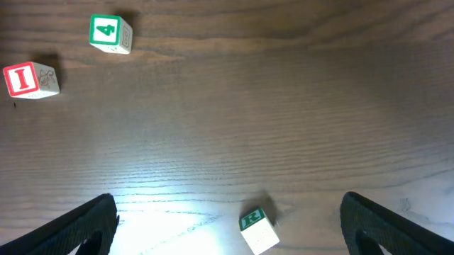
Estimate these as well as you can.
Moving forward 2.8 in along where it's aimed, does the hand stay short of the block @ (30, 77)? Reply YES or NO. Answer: YES.
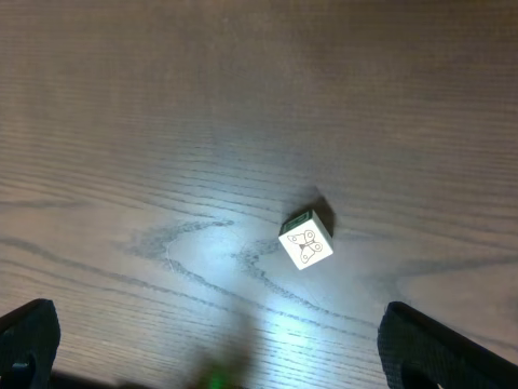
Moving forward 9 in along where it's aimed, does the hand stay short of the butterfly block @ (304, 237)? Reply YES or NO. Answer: NO.
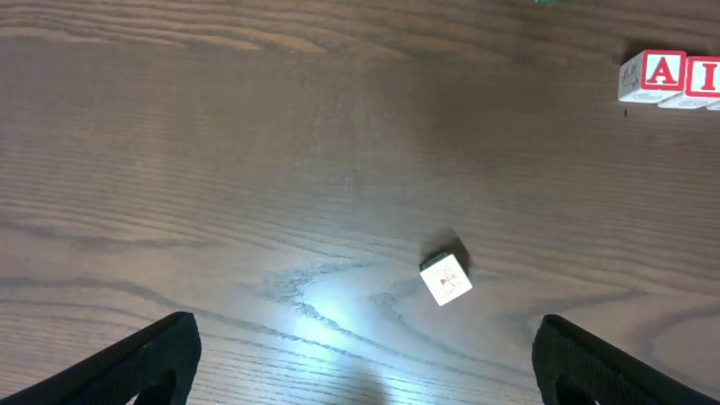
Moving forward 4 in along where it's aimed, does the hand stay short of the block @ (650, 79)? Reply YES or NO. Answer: YES.
